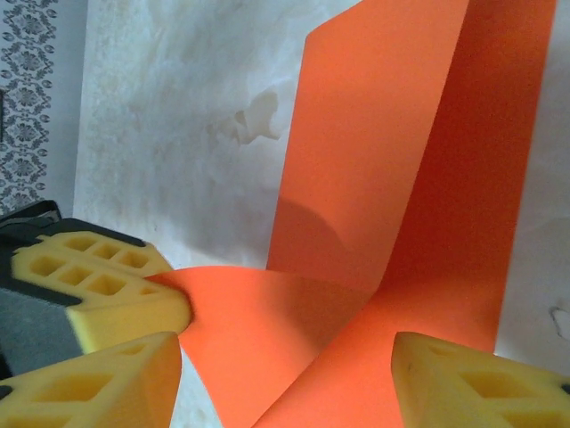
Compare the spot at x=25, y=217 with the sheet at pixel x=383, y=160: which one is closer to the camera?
The sheet at pixel x=383, y=160
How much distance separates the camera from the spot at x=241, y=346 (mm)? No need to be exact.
127 millimeters
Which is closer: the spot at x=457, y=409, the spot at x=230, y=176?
The spot at x=457, y=409
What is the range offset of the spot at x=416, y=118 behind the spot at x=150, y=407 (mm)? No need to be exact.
41 millimeters
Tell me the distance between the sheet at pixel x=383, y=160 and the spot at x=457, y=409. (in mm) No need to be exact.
85 millimeters
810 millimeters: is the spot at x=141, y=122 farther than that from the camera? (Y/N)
N
